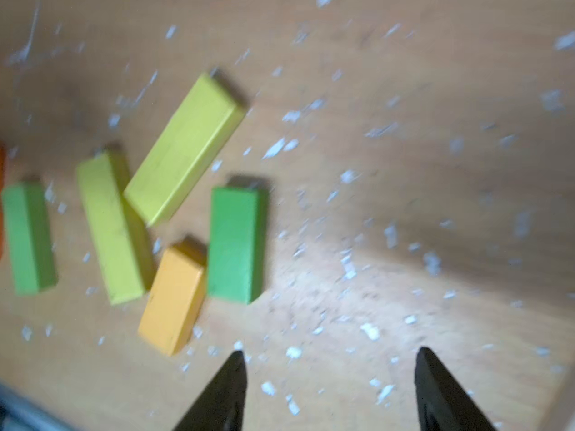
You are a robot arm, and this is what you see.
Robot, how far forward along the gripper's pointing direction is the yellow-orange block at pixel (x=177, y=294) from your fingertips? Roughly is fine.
Roughly 77 millimetres ahead of the tips.
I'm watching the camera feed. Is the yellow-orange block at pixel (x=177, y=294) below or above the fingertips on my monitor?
In the 2D image, the yellow-orange block at pixel (x=177, y=294) is above the fingertips.
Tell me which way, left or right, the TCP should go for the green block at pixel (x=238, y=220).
The answer is left.
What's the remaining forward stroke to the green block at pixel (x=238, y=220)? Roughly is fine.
82 millimetres more.
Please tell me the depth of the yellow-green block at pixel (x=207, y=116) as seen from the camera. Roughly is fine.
It's about 173 millimetres away.
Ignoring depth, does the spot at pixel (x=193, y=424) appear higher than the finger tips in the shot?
No.
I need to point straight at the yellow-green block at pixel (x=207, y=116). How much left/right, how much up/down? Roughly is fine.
Just 66 millimetres to the left and 47 millimetres up.
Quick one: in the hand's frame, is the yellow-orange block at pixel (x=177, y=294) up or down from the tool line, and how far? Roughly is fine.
The up/down offset of the yellow-orange block at pixel (x=177, y=294) from the tool axis, in the gripper frame, is 46 millimetres down.
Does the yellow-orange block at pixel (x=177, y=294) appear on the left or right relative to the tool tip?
Pretty sure it's left.
